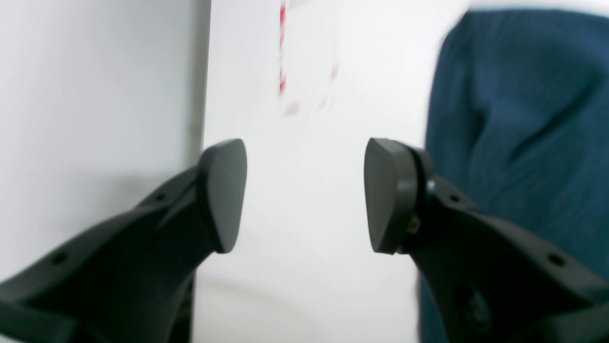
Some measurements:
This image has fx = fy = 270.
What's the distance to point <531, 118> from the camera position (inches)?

8.2 in

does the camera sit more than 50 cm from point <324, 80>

no

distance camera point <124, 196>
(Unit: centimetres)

49.7 cm

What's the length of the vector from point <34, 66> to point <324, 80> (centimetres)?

43.6 cm

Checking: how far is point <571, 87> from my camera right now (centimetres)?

19.9 cm

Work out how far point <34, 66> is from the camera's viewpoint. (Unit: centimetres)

40.1 cm

